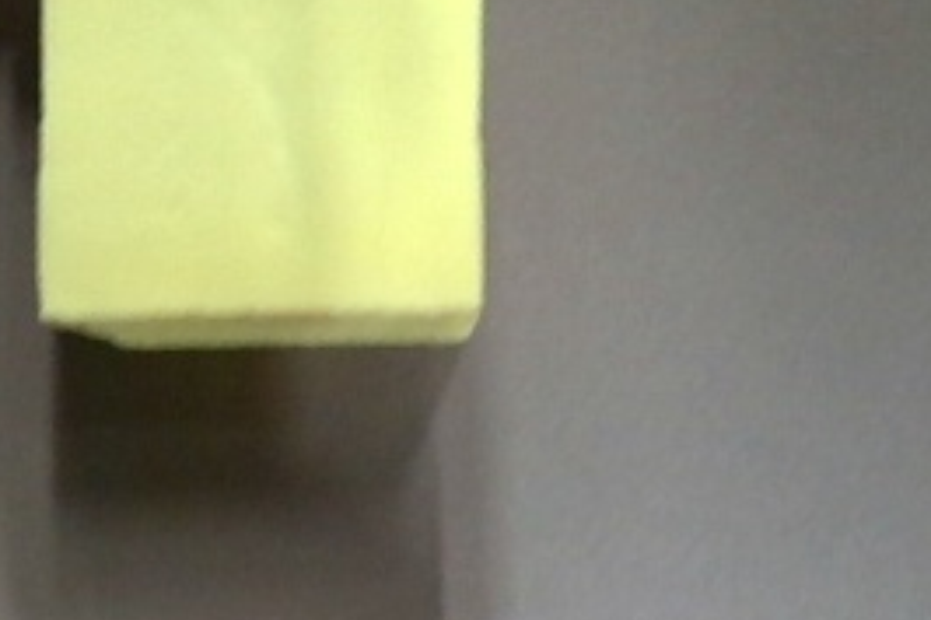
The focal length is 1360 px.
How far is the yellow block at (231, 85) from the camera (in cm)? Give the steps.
Actual span ≈ 5.7 cm
Opposite edges: (47, 85), (481, 85)
Span in pixels = 481 - 47 = 434 px
Distance from the camera = focal length × actual span / span in pixels = 1360 × 5.7 / 434 = 17.9 cm
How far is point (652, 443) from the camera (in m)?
0.238
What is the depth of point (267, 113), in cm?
17.8
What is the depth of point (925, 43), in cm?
23.7
